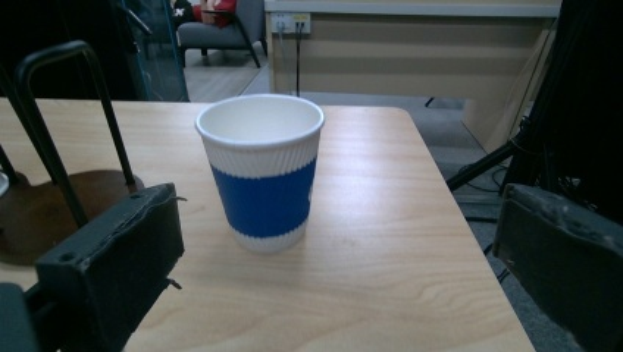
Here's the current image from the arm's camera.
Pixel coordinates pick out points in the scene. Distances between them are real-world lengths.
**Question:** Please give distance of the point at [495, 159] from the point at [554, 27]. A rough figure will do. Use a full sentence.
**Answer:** The point at [554, 27] lies at a distance from the point at [495, 159] of about 0.6 m.

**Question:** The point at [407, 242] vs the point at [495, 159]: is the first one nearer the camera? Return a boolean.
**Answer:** True

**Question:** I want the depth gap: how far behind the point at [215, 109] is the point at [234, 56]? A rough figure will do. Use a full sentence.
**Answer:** The depth gap between the point at [215, 109] and the farther point at [234, 56] is 3.4 m.

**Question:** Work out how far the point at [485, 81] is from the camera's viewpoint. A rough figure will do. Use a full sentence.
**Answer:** The depth of the point at [485, 81] is 1.5 m.

